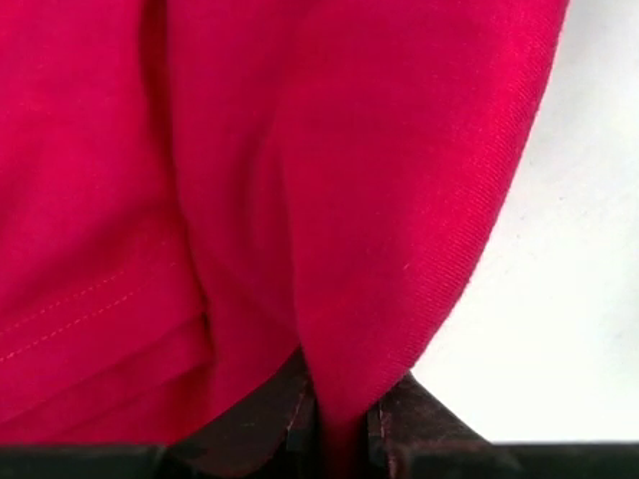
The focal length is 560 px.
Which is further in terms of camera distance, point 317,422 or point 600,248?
point 600,248

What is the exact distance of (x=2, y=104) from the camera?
0.455ft

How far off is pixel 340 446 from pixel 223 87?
9.1cm

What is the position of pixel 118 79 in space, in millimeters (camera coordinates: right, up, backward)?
(-49, 39, -147)

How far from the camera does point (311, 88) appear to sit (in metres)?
0.121

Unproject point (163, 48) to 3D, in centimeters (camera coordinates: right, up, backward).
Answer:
(-3.9, 4.9, -15.1)

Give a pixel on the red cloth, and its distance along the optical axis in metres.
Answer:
(196, 143), 0.145 metres

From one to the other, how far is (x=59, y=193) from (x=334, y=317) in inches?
3.23

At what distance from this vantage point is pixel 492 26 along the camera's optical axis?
0.333 feet

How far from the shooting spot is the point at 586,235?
0.756ft

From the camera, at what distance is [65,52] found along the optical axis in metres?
0.143

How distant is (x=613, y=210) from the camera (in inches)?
9.20

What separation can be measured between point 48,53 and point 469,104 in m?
0.101

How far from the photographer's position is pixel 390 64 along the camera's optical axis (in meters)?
0.109

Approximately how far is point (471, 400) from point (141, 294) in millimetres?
138

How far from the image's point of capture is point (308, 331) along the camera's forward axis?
101 mm

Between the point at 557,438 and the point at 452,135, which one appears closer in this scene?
the point at 452,135

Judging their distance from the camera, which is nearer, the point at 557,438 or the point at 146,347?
the point at 146,347
